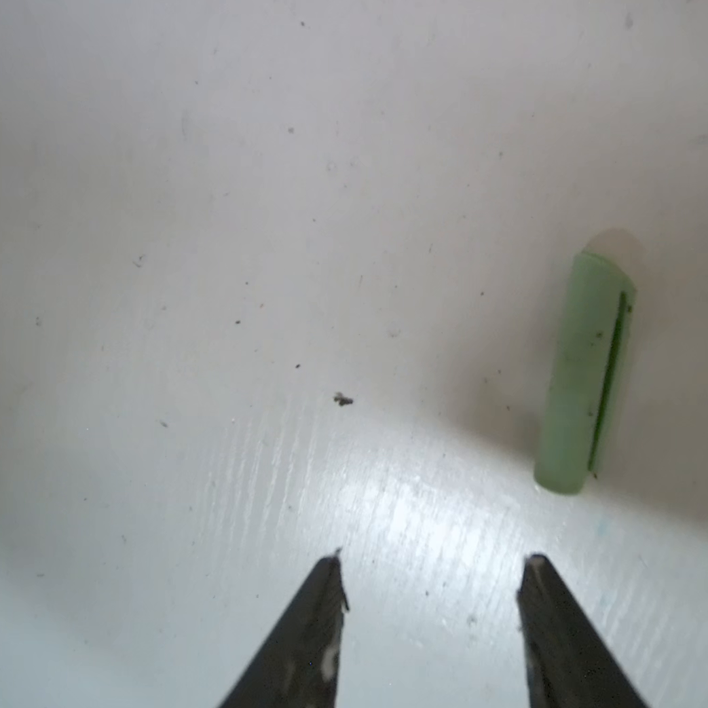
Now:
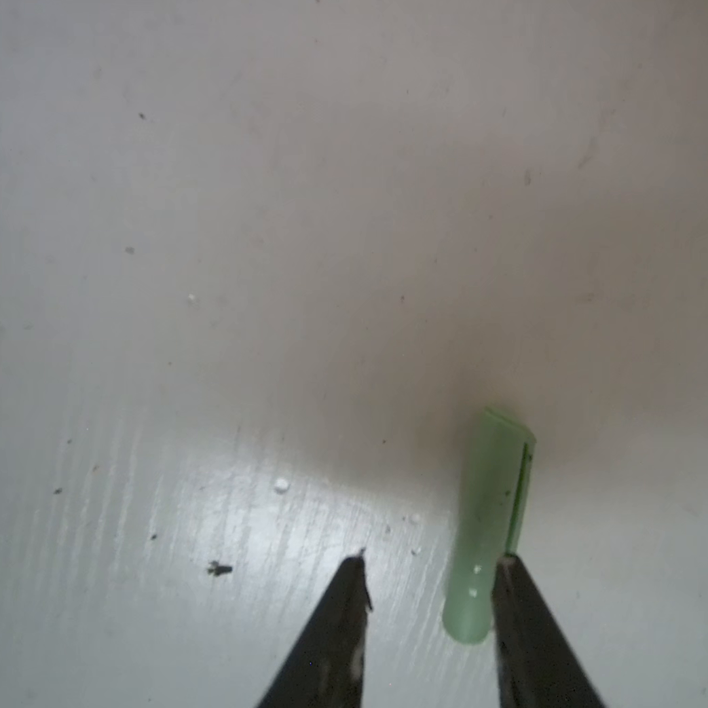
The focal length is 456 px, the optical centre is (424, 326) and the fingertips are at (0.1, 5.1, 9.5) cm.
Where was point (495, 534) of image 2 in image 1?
[589, 377]
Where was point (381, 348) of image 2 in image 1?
[479, 200]
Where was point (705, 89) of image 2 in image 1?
out of view
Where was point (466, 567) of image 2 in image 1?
[559, 409]
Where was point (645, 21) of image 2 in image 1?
out of view
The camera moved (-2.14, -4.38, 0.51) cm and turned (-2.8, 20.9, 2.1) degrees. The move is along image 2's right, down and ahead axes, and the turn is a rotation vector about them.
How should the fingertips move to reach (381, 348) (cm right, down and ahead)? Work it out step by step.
Match in image 1: (479, 200)
Lens distortion: small
Corrected for the turn = (479, 200) rotated by (2.8, -20.9, -2.1) degrees = (304, 173)
Parallax in y = 173 - 348 = -175 px
Pixels from centre = 173 - 326 = -153 px
Depth = (focal length · move down - pixels from centre · move ahead) / parallax = (456 · (-4.38) - (-153) · 0.51) / (-175) = (-1997.28 - (-78.03)) / (-175) = -1919.25 / (-175) = 11.0 cm
Right of the camera = (x - centre x) · depth / focal length = (381 - 424) · 11.0 / 456 = -1.0 cm
Down from the camera = (y - centre y) · depth / focal length = (348 - 326) · 11.0 / 456 = 0.5 cm
From the fingertips = (right, down, depth) - fingertips = (-1.0, 0.5, 11.0) - (0.1, 5.1, 9.5) = (-1.1, -4.6, 1.5) cm
Would the fingertips close on that exact spot? no
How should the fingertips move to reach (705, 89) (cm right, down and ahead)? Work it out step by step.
Match in image 1: out of view, so can't triangulate
Estimated depth ≈ 12.1 cm
Right of the camera ≈ 7.4 cm
Down from the camera ≈ -5.9 cm
From the fingertips = (right, down, depth) - fingertips = (7.4, -5.9, 12.1) - (0.1, 5.1, 9.5) = (7.3, -11.0, 2.6) cm
Would the fingertips close on that exact spot? no
